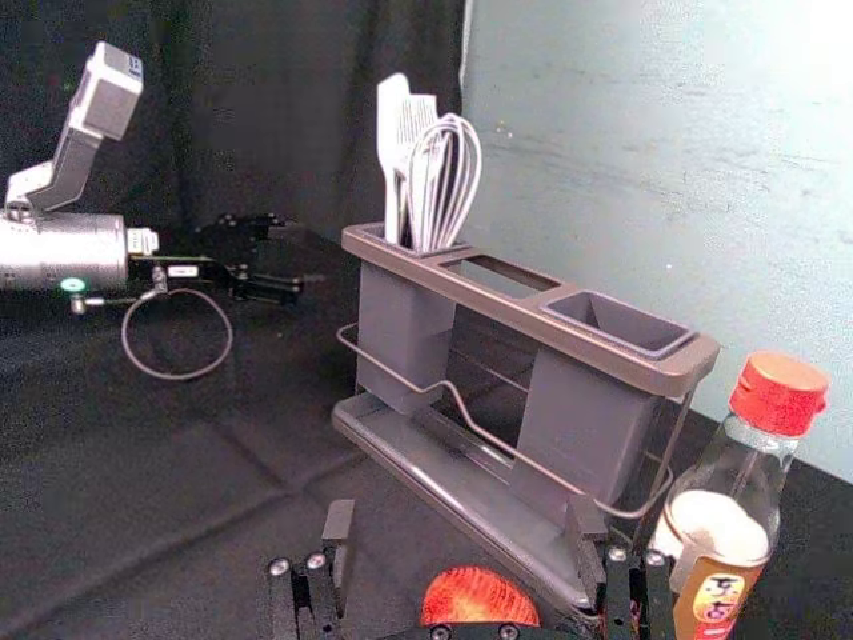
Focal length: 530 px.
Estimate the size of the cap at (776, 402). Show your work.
True size ≈ 3.3 cm
Endpoints: (765, 431), (795, 360)
Size in the image = √((795 − 765)² + (431 − 360)²) = 77 px
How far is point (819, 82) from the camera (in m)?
0.599
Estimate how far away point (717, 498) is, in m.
0.231
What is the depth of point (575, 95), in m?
0.806
